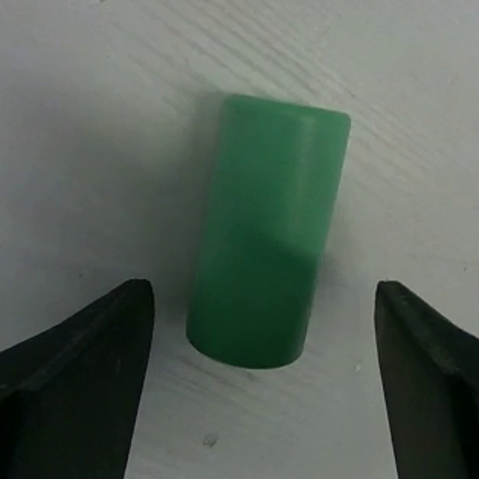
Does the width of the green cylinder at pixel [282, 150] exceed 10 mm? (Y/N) Y.
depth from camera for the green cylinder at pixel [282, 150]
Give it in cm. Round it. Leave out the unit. 12
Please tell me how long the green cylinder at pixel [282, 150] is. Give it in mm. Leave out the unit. 60
